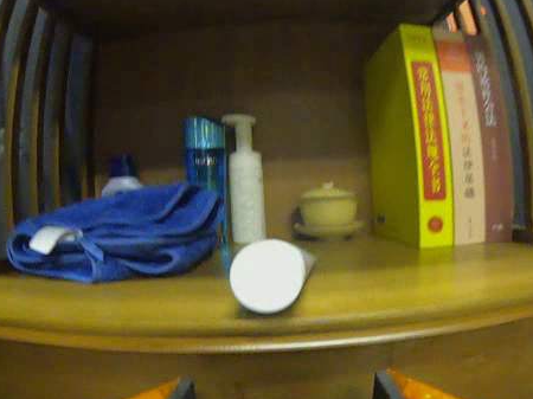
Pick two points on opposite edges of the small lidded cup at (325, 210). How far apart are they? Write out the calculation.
True size ≈ 7.7 cm
Edges: (297, 212), (358, 209)
Apparent size = √((358 - 297)² + (212 - 209)²) = 61 px
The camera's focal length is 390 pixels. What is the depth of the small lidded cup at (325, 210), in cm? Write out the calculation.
Depth = focal length · true size / apparent size = 390 · 7.7 / 61 = 49.2 cm
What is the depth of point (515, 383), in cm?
18.5
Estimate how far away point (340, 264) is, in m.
0.330
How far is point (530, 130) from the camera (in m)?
0.338
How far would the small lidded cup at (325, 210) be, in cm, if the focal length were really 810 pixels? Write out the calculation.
Depth = focal length · true size / apparent size = 810 · 7.7 / 61 = 102.2 cm
